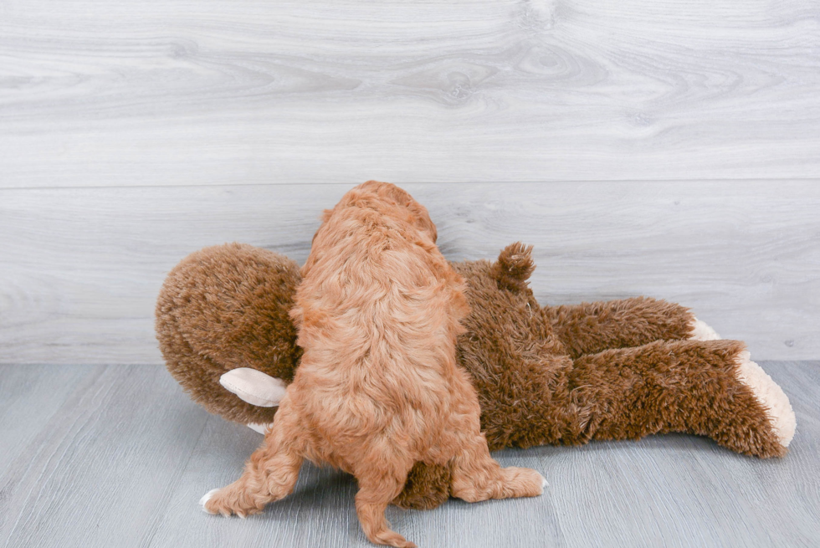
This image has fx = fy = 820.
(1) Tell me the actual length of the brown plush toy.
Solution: approximately 58.0 cm
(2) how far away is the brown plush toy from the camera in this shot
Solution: approximately 74.7 cm
